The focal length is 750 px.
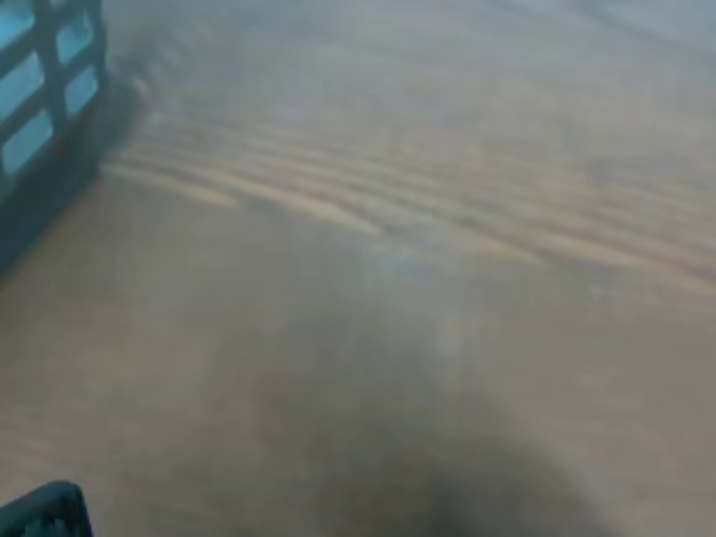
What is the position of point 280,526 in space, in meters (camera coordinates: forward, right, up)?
(0.230, -0.023, -0.079)

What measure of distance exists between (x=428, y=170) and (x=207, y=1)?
188mm

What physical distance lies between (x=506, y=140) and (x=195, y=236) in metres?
0.16

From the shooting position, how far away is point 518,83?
0.41 meters

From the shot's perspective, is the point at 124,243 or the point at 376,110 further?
the point at 376,110

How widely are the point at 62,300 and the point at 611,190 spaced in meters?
0.24

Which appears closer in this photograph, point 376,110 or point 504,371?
point 504,371

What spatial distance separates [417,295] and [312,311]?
0.04 metres

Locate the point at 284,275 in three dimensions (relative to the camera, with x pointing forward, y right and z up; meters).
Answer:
(0.300, -0.028, -0.003)

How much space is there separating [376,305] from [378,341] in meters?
0.02

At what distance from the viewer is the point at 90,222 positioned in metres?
0.31

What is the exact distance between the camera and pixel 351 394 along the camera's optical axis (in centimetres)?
26.3

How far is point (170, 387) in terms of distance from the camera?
262 millimetres

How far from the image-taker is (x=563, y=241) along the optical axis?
0.32 meters

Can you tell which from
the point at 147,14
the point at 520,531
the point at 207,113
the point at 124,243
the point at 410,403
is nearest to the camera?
the point at 520,531

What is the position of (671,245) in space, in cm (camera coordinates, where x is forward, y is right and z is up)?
(32.3, 14.2, 1.0)

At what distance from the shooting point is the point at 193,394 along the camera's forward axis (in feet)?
0.85

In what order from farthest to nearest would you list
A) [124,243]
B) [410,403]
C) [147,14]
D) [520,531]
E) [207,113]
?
[147,14] > [207,113] > [124,243] > [410,403] > [520,531]

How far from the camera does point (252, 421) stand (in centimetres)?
25.4

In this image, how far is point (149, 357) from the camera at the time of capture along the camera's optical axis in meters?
0.27

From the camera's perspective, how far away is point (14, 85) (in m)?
0.25

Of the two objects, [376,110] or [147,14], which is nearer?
[376,110]

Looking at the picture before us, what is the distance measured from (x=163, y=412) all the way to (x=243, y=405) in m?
0.03
